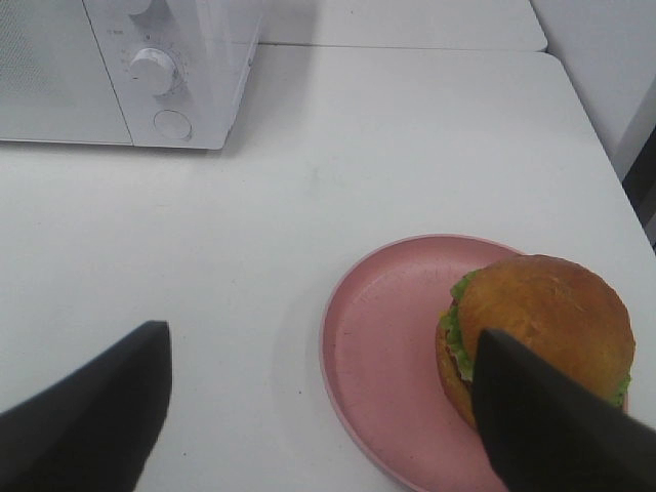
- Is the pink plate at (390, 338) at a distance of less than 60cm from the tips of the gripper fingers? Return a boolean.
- True
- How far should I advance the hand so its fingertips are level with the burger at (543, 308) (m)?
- Approximately 0.154m.
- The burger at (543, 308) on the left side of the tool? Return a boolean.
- False
